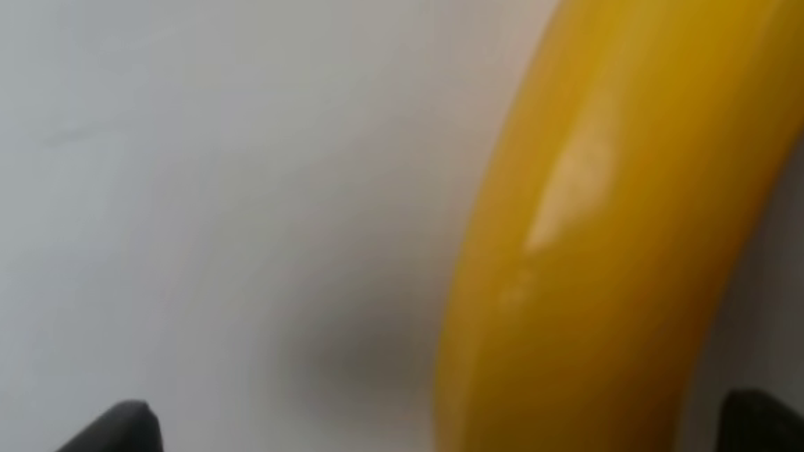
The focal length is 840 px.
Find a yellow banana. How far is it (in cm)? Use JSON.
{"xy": [687, 56], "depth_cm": 11.4}
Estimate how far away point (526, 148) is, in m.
0.13
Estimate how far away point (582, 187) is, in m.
0.12
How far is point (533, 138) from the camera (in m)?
0.13
